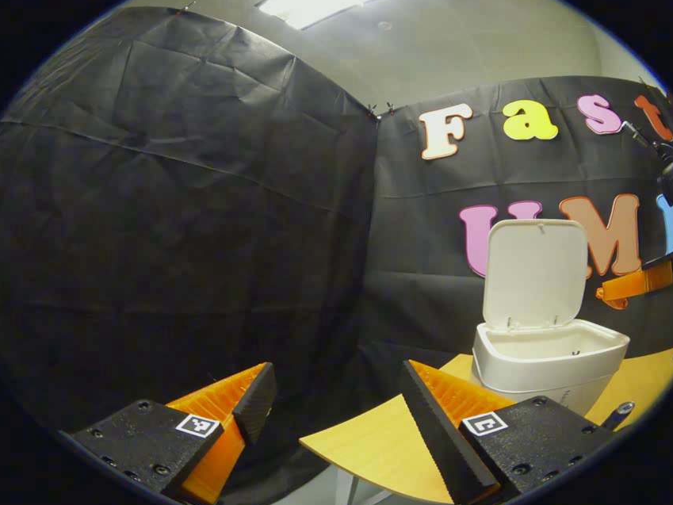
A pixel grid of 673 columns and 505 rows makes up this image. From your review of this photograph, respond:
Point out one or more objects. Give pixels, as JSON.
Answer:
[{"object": "garbage bin", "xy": [545, 363]}, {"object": "pop can", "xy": [617, 414]}, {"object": "bench", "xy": [371, 446]}]

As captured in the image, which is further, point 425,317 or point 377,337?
point 377,337

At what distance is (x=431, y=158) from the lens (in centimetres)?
94.3

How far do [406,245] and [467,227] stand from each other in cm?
26.5

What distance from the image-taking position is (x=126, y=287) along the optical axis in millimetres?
356

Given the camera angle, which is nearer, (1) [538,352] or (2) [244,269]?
(1) [538,352]

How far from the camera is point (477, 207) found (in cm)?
79.5

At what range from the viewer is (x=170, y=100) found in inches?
14.25

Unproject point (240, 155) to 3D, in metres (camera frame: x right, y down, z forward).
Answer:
(-0.242, -0.273, 0.554)

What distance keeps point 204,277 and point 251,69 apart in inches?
26.63

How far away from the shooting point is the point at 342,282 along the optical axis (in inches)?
38.30

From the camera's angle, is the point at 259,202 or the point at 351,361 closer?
the point at 259,202

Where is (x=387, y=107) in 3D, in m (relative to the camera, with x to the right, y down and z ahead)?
(0.276, -0.900, 1.143)

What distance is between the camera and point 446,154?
0.893m

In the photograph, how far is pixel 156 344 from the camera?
1.323 feet

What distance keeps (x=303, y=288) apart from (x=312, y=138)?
57.4cm

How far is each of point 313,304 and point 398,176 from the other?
28.16 inches

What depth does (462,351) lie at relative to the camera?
0.845 metres
